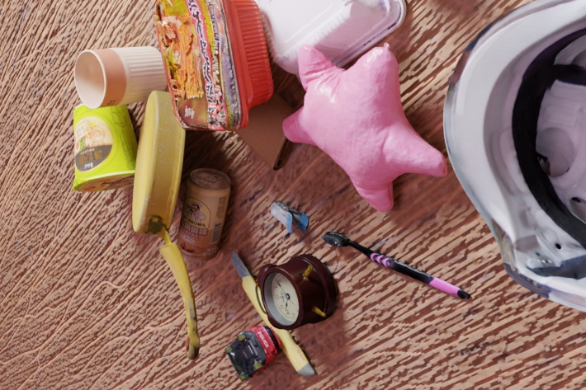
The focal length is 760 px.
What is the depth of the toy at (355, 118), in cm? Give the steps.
Opposite edges: (305, 46), (387, 211)
True size ≈ 18.7 cm
Apparent size = √((387 − 305)² + (211 − 46)²) = 184 px
Distance = focal length × true size ÷ apparent size = 760 × 18.7 ÷ 184 = 77.2 cm
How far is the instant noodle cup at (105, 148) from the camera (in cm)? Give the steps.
Opposite edges: (105, 106), (104, 190)
True size ≈ 12.6 cm
Apparent size = √((105 − 104)² + (190 − 106)²) = 84 px
Distance = focal length × true size ÷ apparent size = 760 × 12.6 ÷ 84 = 114.0 cm
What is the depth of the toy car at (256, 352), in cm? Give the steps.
Opposite edges: (231, 362), (276, 336)
True size ≈ 6.7 cm
Apparent size = √((276 − 231)² + (362 − 336)²) = 52 px
Distance = focal length × true size ÷ apparent size = 760 × 6.7 ÷ 52 = 97.9 cm
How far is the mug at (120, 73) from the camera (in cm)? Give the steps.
Opposite edges: (74, 81), (165, 70)
True size ≈ 13.1 cm
Apparent size = √((165 − 74)² + (81 − 70)²) = 92 px
Distance = focal length × true size ÷ apparent size = 760 × 13.1 ÷ 92 = 108.2 cm
